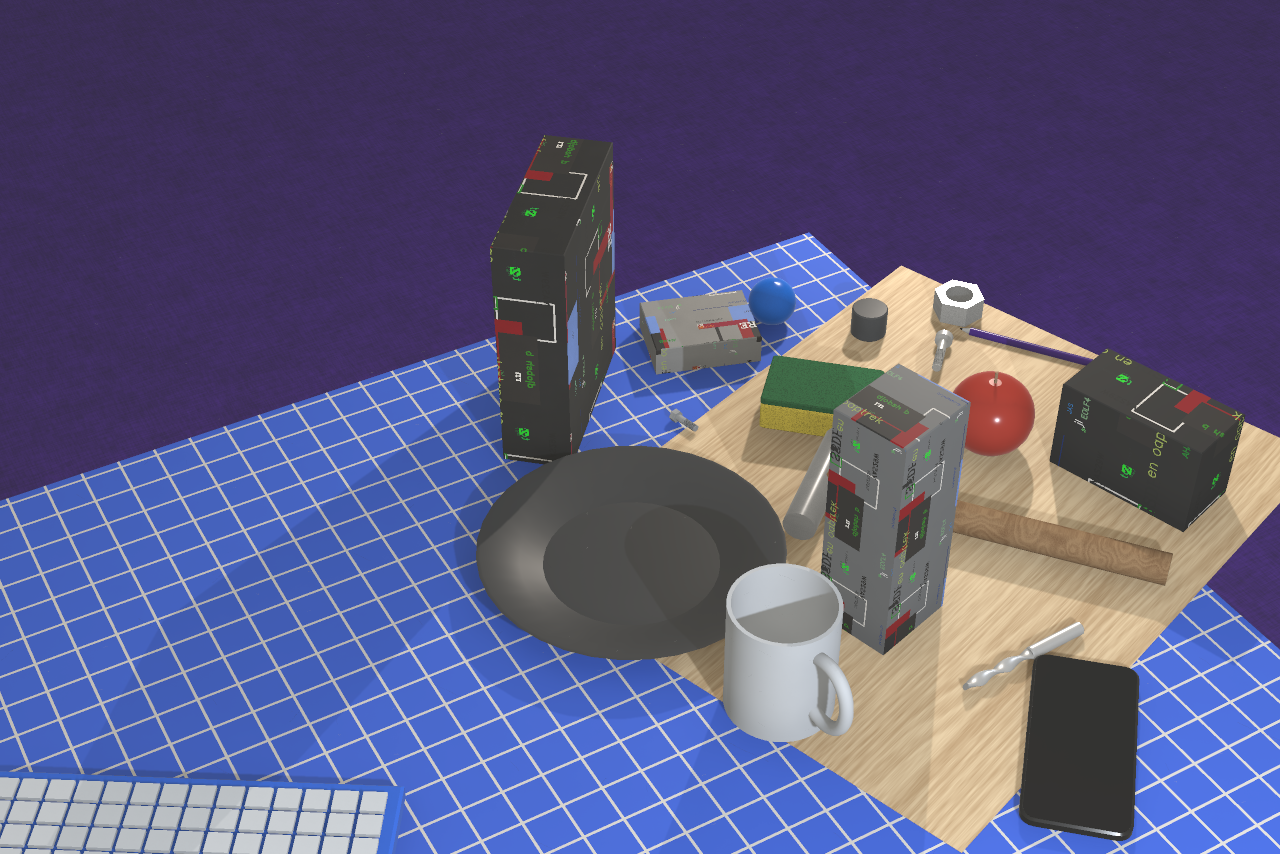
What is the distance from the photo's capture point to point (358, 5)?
3854 mm

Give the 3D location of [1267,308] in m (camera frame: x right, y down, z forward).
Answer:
(1.006, -0.190, 3.048)

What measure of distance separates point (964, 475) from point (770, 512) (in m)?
0.173

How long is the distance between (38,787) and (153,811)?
0.081 meters

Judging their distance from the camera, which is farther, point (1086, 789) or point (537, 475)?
point (537, 475)

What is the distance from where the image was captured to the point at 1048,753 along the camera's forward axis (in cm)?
129.0

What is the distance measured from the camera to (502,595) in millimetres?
1395

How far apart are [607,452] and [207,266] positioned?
1.795 m

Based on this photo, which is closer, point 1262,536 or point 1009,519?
point 1009,519

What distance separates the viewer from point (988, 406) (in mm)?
1498

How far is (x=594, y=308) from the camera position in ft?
5.037

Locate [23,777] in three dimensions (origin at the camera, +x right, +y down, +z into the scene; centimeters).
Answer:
(-41.2, 23.4, 127.0)

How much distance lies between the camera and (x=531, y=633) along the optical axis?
1362 mm

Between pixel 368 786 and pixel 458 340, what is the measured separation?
5.807 ft

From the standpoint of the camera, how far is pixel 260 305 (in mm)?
3063

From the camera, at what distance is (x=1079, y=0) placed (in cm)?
386.0

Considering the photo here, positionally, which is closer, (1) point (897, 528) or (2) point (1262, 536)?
(1) point (897, 528)
